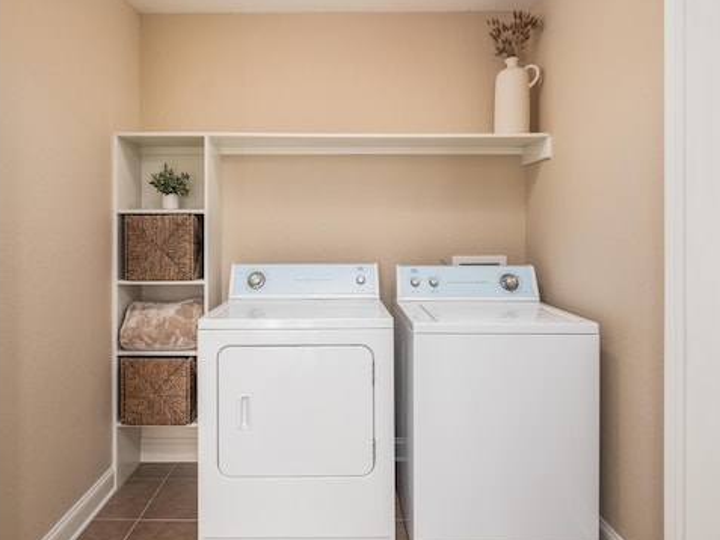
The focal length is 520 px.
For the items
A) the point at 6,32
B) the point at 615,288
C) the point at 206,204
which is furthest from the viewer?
the point at 206,204

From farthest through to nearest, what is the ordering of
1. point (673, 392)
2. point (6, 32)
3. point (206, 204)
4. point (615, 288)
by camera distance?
point (206, 204), point (615, 288), point (6, 32), point (673, 392)

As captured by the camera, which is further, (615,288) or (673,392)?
(615,288)

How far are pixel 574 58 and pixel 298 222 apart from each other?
141cm

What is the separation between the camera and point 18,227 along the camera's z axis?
160 centimetres

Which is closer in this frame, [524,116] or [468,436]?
[468,436]

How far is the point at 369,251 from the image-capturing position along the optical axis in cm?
266

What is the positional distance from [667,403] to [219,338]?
52.1 inches

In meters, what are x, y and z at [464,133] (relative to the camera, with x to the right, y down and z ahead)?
(0.51, -0.67, 2.59)

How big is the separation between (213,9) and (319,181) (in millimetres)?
988

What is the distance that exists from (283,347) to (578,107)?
1.49 meters

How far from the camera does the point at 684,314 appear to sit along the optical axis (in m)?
0.96

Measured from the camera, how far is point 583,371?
70.1 inches

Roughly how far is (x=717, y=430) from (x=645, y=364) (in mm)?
861

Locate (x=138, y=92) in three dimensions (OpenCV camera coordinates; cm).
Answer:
(-112, -89, 261)

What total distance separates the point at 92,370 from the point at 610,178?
2.13 m

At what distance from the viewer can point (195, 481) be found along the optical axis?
242 cm

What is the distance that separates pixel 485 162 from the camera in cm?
269

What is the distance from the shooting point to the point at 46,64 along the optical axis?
1763 mm

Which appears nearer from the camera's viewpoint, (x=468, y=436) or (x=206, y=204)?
(x=468, y=436)

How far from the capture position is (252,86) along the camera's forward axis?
2.63 metres

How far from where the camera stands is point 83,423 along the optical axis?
2.01 metres

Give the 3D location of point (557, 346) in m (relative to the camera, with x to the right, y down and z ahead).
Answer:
(0.67, 0.26, 1.78)
